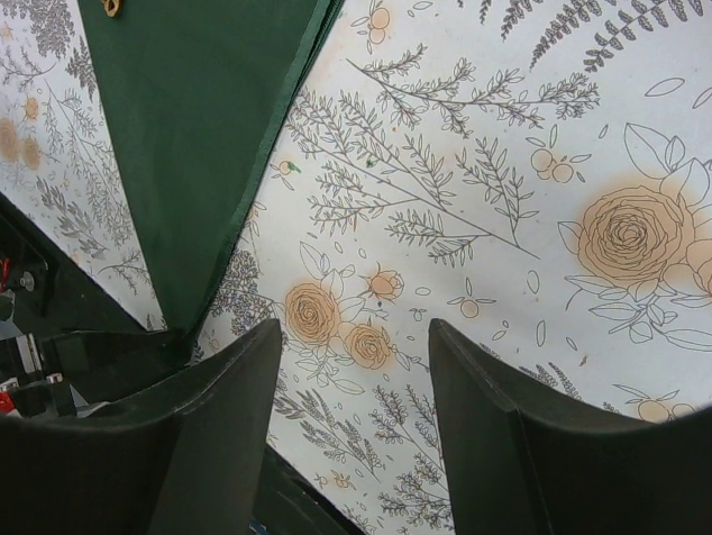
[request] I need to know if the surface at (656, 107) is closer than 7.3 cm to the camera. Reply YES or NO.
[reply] NO
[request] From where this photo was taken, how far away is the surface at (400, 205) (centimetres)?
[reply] 22.9 cm
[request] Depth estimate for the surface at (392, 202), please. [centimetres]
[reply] 23.1 cm
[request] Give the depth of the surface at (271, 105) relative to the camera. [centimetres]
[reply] 25.6 cm
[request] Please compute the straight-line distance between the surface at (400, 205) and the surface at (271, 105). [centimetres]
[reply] 9.8 cm
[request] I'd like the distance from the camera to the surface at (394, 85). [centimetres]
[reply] 22.0 cm
